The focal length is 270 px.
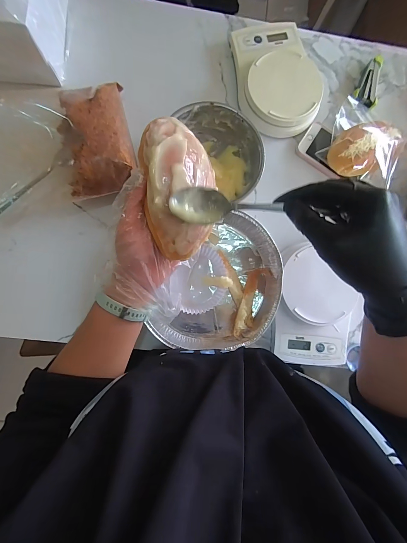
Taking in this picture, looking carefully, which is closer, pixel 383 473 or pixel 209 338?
pixel 383 473

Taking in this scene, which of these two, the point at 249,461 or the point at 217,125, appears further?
the point at 217,125

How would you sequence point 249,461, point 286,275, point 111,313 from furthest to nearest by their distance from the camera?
1. point 286,275
2. point 111,313
3. point 249,461

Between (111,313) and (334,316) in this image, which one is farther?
(334,316)

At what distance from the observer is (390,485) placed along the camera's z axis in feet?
0.474

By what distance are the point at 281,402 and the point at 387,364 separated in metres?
0.140

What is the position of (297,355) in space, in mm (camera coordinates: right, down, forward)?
(148, 133, 419)

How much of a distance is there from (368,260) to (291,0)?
1.848 meters

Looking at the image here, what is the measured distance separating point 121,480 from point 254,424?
0.085m

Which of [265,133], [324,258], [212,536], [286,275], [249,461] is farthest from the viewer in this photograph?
[265,133]

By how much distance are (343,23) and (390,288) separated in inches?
46.13

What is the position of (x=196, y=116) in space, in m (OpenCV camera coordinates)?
(-0.011, -0.241, 0.414)

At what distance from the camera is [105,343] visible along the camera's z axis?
297 millimetres

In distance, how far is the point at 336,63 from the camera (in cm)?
48.4

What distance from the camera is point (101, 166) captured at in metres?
0.371

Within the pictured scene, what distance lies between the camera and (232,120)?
0.414m

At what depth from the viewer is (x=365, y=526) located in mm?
128

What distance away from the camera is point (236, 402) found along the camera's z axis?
0.184 meters

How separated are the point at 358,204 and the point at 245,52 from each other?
40.1cm

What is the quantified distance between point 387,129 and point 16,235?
63.1 cm

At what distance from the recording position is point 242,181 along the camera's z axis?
437 millimetres

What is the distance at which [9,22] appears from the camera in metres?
0.321

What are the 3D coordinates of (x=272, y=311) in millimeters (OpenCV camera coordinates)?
(104, 61, 400)
